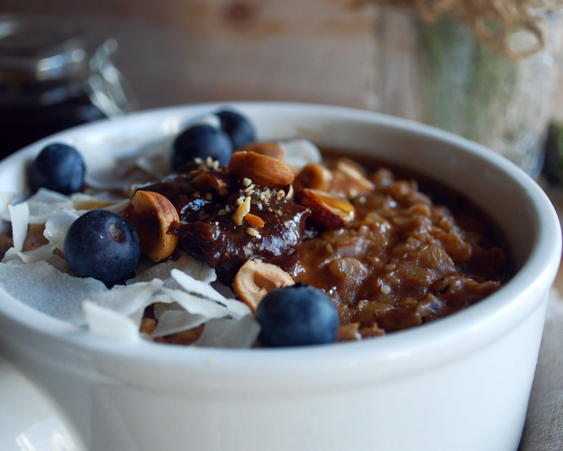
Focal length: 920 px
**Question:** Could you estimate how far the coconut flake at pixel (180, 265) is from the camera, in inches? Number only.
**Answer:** 7.3

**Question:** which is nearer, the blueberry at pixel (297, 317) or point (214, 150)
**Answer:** blueberry at pixel (297, 317)

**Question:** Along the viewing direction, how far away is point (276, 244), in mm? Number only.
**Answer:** 188

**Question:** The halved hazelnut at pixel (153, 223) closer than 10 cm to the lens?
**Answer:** No.

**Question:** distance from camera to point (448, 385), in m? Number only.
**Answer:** 0.157

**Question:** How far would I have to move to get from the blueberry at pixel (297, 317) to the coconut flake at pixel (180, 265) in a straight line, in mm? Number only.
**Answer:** 37

